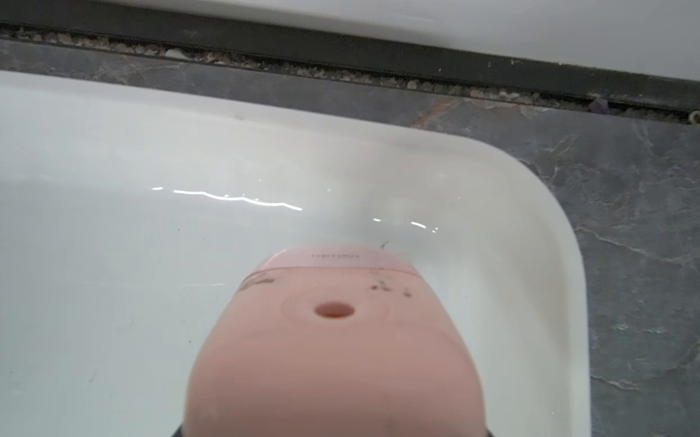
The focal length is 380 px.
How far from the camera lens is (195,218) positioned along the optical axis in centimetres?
19.2

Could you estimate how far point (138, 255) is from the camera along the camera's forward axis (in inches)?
7.44

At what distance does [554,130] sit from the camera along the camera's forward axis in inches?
9.10

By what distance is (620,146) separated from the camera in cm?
23.4

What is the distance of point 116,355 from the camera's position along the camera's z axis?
0.603ft

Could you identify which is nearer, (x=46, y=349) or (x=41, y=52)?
(x=46, y=349)

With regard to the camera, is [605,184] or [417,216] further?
[605,184]

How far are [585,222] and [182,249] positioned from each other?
0.226 meters

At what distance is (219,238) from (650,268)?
24.4 centimetres

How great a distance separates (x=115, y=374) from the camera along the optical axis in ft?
0.600

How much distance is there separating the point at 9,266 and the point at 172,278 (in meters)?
0.082

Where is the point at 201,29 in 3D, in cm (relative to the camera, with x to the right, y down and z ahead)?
(-9.6, -11.3, 23.4)

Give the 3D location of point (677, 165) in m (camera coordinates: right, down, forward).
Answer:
(0.196, -0.030, 0.237)

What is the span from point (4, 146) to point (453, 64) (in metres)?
0.261

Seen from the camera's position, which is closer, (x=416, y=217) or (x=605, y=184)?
(x=416, y=217)

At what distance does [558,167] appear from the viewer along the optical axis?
0.229 metres

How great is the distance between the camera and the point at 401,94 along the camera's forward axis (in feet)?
0.730
